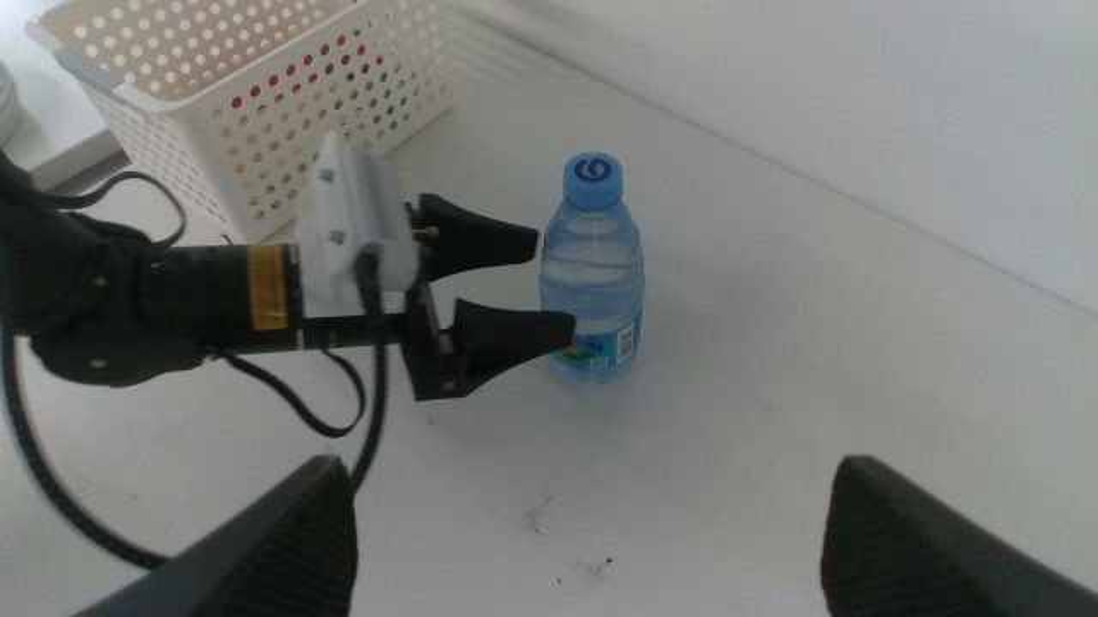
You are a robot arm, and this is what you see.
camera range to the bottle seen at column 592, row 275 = 0.436 meters
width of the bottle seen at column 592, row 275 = 0.060 meters
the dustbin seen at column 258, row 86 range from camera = 0.525 meters
